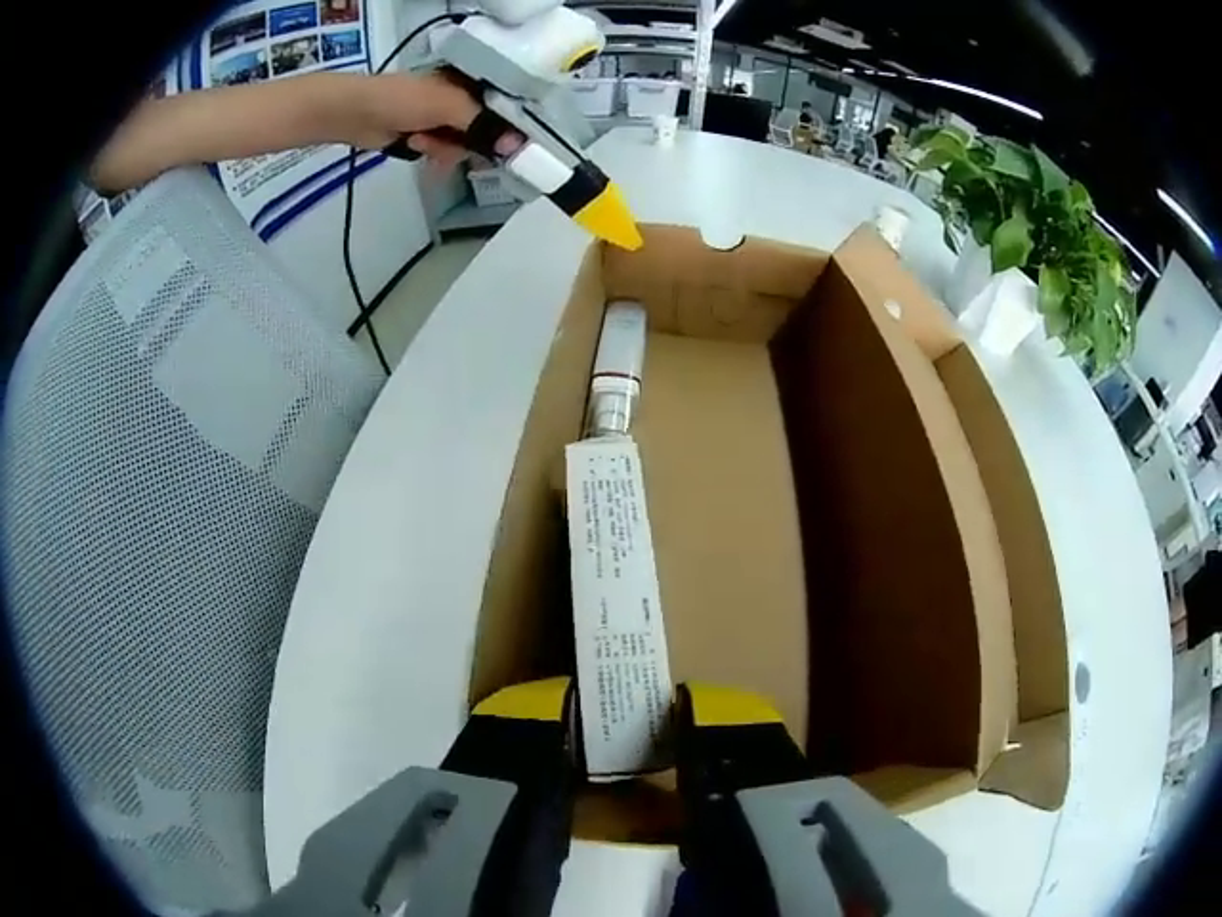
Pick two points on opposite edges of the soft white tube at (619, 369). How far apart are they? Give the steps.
Real size ≈ 2.7 cm
Opposite edges: (595, 366), (642, 372)
Size in pixels = √((642 − 595)² + (372 − 366)²) = 47 px
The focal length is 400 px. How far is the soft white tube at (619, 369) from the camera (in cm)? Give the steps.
Distance from the camera = focal length × real size / size in pixels = 400 × 2.7 / 47 = 23.0 cm
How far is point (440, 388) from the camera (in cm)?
25.1
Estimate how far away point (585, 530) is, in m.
0.128
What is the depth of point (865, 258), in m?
0.205
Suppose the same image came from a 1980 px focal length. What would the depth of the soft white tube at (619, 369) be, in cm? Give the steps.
Distance from the camera = focal length × real size / size in pixels = 1980 × 2.7 / 47 = 113.7 cm
